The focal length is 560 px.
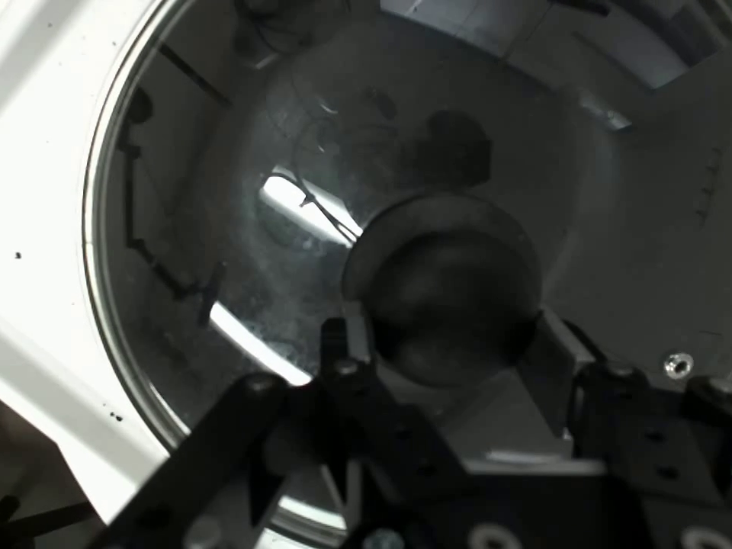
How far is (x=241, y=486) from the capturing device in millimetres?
93

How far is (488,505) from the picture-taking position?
7.8cm

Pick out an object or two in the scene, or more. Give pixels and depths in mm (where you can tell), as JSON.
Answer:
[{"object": "dark round knob", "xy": [454, 285], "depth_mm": 151}, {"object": "lid", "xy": [248, 266]}]

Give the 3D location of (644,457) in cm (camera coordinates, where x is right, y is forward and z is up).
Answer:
(4.6, 9.4, -3.0)

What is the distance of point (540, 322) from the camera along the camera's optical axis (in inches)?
6.20

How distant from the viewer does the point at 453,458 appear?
9.1 centimetres

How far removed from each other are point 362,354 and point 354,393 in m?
0.019

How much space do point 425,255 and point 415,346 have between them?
25mm

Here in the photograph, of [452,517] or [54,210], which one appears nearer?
[452,517]

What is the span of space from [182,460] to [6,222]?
0.947ft

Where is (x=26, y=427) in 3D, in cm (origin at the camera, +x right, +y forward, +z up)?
(-91.0, 146.0, -41.0)

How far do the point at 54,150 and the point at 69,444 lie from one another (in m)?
0.183

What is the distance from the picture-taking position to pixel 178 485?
3.44 inches

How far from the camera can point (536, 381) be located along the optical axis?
0.158m

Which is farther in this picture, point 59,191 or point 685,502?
point 59,191

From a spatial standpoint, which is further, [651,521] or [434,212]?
[434,212]

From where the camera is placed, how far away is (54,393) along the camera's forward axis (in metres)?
0.344

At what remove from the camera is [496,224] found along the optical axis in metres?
0.159
